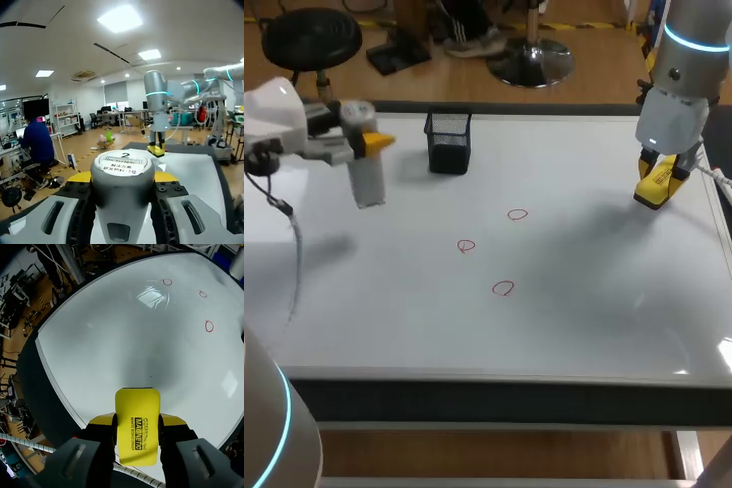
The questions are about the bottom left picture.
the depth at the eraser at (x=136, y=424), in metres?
around 0.093 m
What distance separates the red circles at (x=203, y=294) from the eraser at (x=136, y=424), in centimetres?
around 34.5 cm
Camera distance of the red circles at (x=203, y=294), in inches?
around 7.2 in
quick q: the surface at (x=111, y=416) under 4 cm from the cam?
no
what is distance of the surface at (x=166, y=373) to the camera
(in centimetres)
around 17.7 cm
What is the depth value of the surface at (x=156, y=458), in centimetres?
around 8.1 cm
